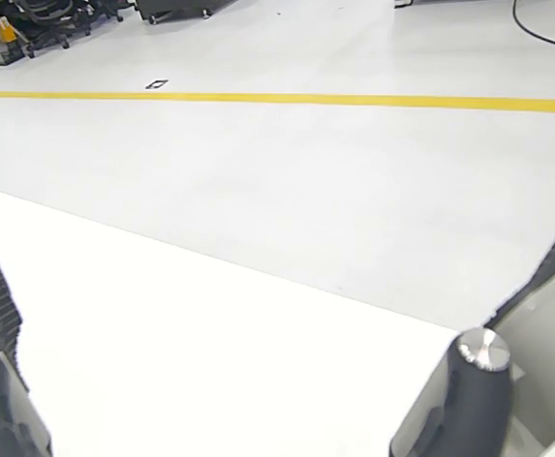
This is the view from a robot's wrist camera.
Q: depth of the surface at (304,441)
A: 306 millimeters.
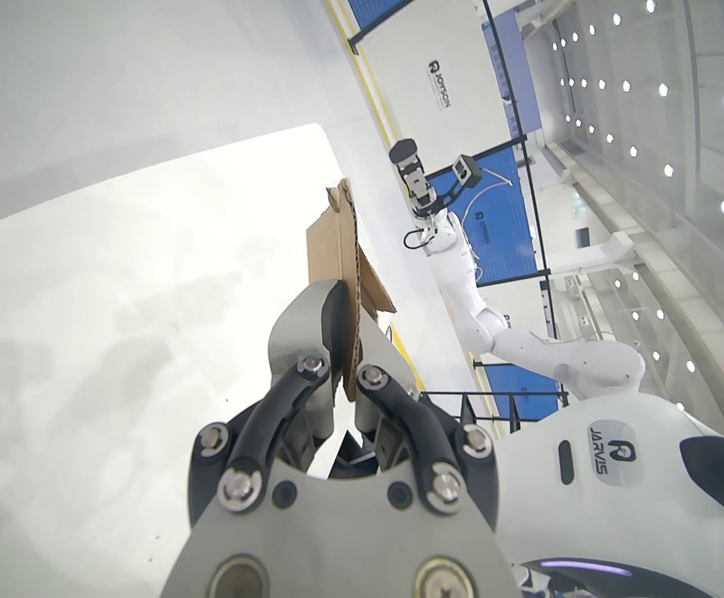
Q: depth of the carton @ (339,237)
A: 135 millimeters.
